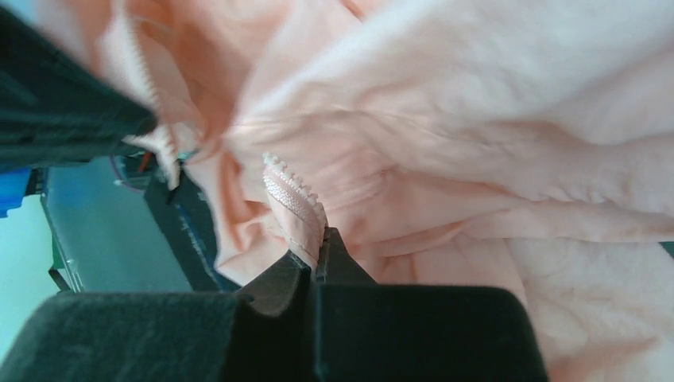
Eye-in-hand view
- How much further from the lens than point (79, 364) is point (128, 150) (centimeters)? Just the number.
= 10.9
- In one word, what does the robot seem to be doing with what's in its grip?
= Grasping
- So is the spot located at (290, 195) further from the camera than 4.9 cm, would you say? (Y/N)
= Y
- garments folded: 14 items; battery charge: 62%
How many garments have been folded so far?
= 14 items have been folded so far.
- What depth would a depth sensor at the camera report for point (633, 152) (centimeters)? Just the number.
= 10.1
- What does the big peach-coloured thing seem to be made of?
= It seems to be made of soft, thin fabric.
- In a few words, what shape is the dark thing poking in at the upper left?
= A blunt, tapering wedge
